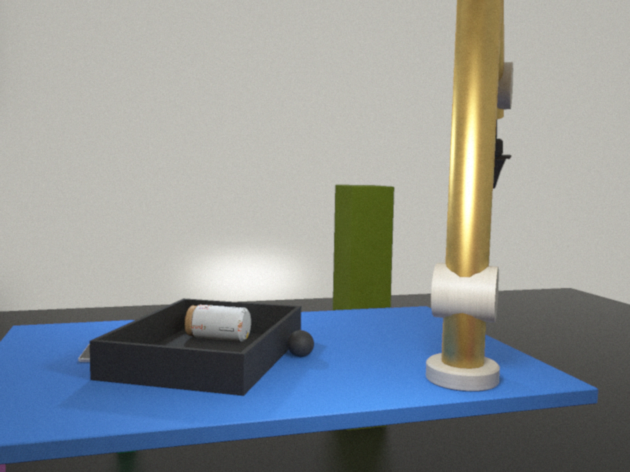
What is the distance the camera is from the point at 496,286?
1127mm

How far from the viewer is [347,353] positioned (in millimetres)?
1341

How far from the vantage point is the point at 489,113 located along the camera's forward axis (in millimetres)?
1106

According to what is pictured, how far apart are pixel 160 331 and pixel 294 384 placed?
402 millimetres

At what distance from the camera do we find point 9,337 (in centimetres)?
142.0

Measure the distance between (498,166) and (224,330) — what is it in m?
0.732

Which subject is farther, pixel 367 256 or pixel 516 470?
pixel 367 256

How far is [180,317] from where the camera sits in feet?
4.898

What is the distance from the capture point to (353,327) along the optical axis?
1565mm

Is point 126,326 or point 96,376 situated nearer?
point 96,376

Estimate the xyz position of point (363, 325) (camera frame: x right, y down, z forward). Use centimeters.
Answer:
(12.4, 23.0, 159.1)

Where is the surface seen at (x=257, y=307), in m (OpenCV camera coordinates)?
(-0.136, 0.170, 1.474)

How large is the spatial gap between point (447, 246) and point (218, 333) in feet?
1.829

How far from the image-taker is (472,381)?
43.79 inches

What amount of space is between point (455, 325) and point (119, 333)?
0.651m

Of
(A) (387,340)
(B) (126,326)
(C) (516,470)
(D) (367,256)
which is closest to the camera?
(B) (126,326)

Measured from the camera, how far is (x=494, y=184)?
1.472m
